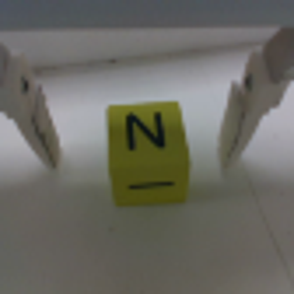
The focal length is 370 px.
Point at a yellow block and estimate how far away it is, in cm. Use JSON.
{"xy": [148, 152], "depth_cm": 14.9}
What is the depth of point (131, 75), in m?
0.232
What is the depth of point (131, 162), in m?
0.146
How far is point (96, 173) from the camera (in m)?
0.188
